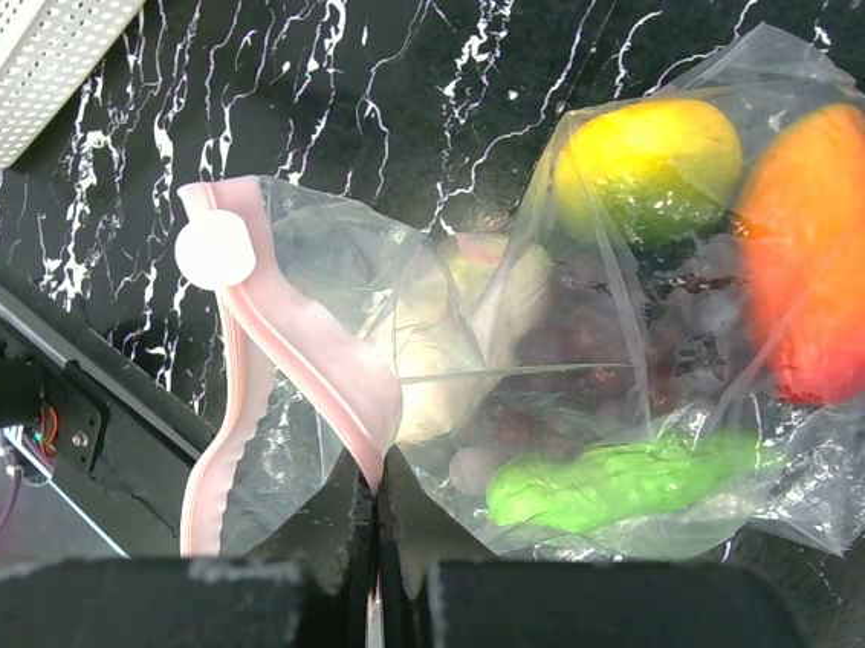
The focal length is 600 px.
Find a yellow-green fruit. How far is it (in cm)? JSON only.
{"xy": [659, 161], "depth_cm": 22.6}
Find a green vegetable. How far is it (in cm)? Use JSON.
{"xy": [612, 485], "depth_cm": 25.6}
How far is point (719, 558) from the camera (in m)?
0.296
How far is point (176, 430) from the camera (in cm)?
48.3
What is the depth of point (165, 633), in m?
0.032
